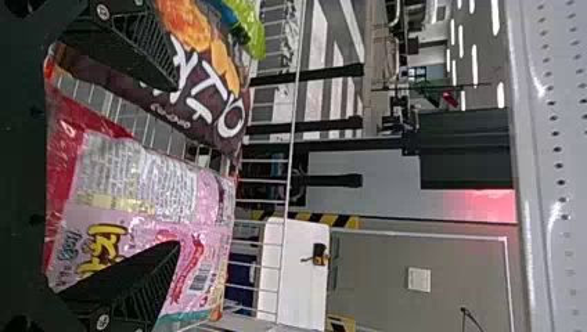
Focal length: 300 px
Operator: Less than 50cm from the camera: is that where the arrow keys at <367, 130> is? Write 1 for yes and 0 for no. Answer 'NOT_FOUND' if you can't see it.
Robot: NOT_FOUND
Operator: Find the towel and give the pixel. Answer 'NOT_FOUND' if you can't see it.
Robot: NOT_FOUND
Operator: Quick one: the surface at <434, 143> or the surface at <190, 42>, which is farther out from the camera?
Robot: The surface at <434, 143> lies farther out.
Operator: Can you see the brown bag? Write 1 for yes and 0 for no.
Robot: 1
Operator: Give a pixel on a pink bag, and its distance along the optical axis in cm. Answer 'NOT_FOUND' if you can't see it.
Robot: <146, 201>, 22.9cm
